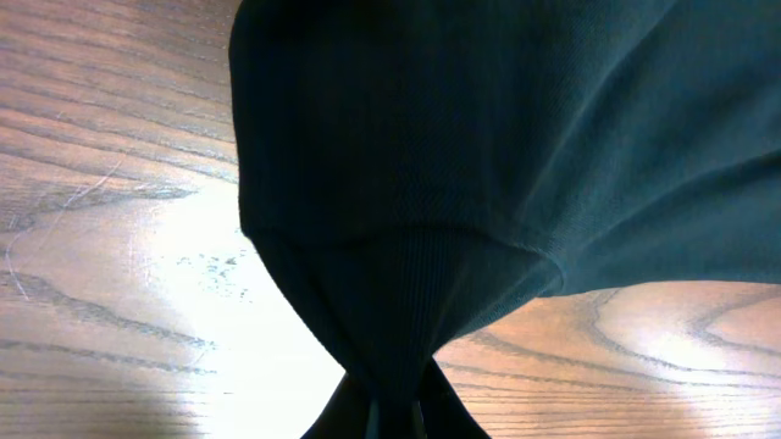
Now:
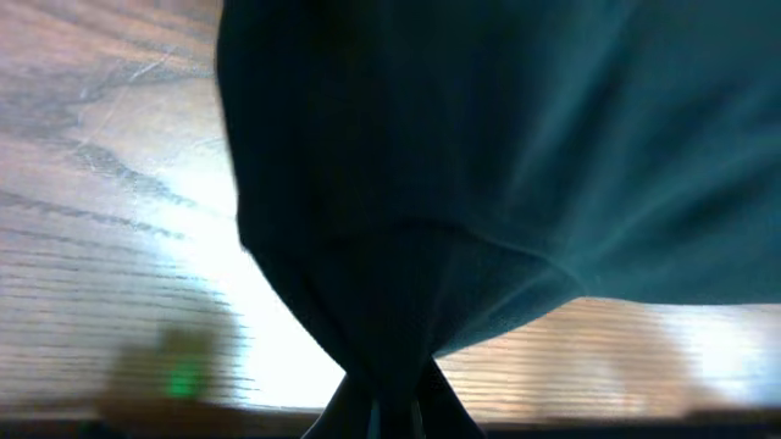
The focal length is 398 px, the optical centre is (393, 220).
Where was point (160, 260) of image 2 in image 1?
[106, 385]
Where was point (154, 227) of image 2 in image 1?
[98, 353]
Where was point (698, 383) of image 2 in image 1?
out of view
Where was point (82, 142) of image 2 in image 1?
[13, 271]
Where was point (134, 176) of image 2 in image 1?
[73, 302]
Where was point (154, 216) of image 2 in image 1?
[97, 341]
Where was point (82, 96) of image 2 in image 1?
[11, 225]
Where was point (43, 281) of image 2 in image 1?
out of view
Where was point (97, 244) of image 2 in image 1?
[32, 375]
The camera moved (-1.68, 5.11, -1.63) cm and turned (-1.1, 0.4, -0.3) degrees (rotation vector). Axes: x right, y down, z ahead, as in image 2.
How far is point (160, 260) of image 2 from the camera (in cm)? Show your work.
Match in image 1: (106, 385)
Lens distortion: small
Without the rotation = (106, 385) rotated by (1.1, -0.4, 0.3) degrees = (103, 375)
Disparity in y = 375 - 260 = 115 px
Pixels from centre = 375 - 220 = 155 px
Depth = (focal length * move down - pixels from centre * move ahead) / disparity = (398 * 5.11 - 155 * (-1.63)) / 115 = (2033.78 - (-252.65)) / 115 = 2286.43 / 115 = 19.9 cm
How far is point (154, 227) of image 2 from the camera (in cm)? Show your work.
Match in image 1: (98, 353)
Lens distortion: small
Without the rotation = (98, 353) rotated by (1.1, -0.4, 0.3) degrees = (95, 344)
Disparity in y = 344 - 227 = 117 px
Pixels from centre = 344 - 220 = 124 px
Depth = (focal length * move down - pixels from centre * move ahead) / disparity = (398 * 5.11 - 124 * (-1.63)) / 117 = (2033.78 - (-202.12)) / 117 = 2235.9 / 117 = 19.1 cm
